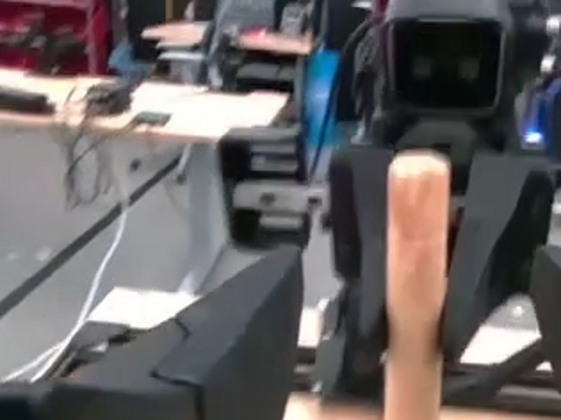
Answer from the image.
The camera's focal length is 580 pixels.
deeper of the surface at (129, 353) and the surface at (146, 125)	The surface at (146, 125).
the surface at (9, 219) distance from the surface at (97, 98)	1.33 m.
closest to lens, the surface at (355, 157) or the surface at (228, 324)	The surface at (228, 324).
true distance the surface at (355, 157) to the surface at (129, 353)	0.15 m.
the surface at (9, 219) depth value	3.19 m.
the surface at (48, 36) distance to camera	2.63 m.
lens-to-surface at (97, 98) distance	2.16 m.
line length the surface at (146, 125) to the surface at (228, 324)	2.10 m.
